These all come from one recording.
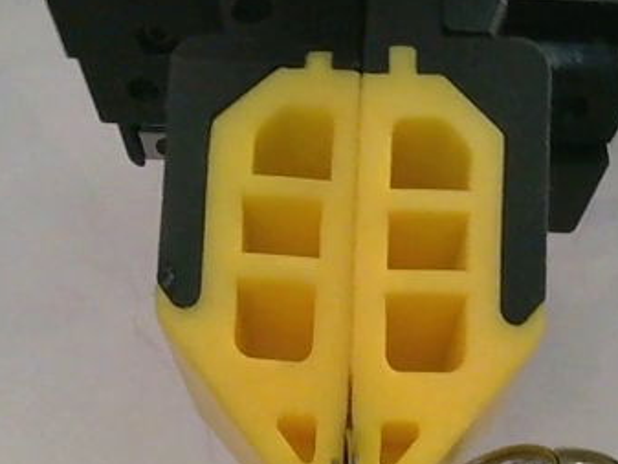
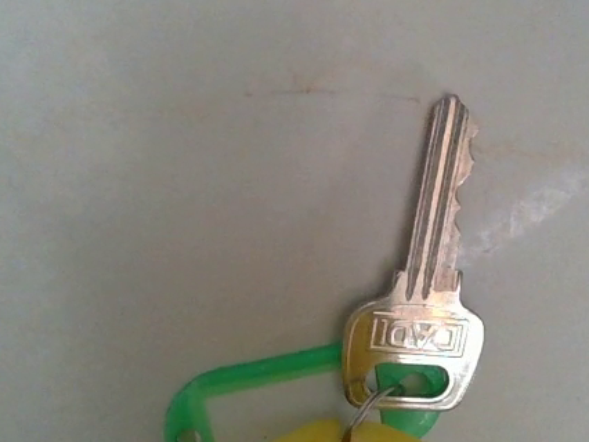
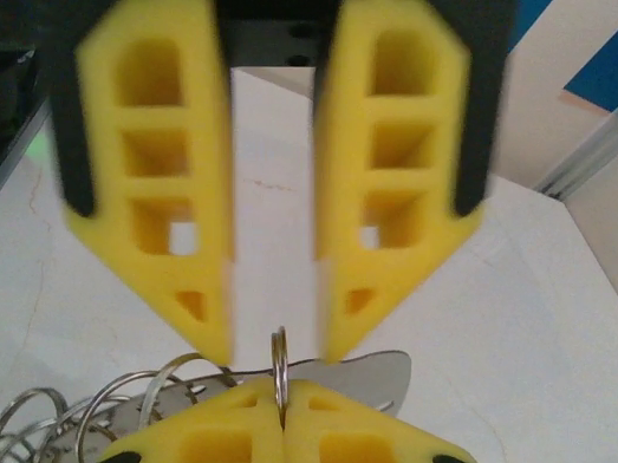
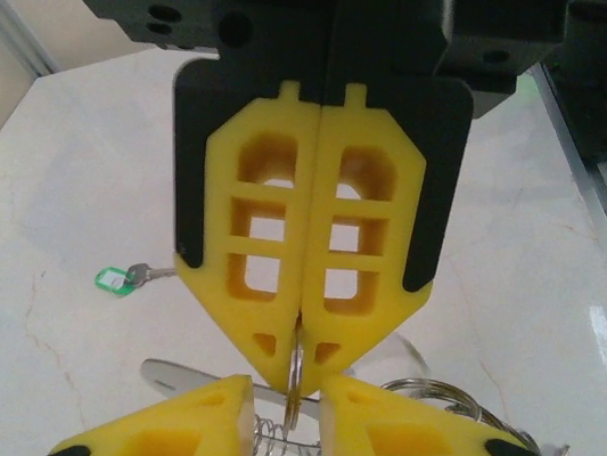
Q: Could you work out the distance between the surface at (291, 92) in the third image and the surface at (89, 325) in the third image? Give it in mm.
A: Roughly 407 millimeters.
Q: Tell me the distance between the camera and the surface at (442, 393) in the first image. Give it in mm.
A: Roughly 89 millimeters.
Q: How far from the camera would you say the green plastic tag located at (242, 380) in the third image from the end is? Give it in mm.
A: It's roughly 91 millimeters from the lens.
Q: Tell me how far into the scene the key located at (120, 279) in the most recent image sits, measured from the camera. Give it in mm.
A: That's 396 millimeters.
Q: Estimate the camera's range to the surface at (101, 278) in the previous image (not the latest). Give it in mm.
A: Roughly 306 millimeters.
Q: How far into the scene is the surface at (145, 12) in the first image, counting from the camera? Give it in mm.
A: Roughly 120 millimeters from the viewpoint.
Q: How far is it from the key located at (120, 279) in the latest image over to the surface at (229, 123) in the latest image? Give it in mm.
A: Estimated: 359 millimeters.
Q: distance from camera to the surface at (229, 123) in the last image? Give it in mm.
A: That's 78 millimeters.
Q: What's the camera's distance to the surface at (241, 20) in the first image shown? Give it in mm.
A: Somewhere near 113 millimeters.
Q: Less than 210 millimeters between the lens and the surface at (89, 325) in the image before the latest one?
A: no
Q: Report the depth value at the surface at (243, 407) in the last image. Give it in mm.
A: 78 millimeters.
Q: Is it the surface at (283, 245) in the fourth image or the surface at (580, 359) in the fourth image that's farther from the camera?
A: Farther: the surface at (580, 359) in the fourth image
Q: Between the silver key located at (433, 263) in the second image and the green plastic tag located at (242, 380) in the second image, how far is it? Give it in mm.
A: My estimate is 38 millimeters.
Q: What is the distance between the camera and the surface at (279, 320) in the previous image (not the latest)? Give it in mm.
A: 354 millimeters from the camera.
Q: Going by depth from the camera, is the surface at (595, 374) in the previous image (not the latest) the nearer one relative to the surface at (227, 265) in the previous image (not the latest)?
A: no
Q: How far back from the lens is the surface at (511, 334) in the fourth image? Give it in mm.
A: 283 millimeters or so.
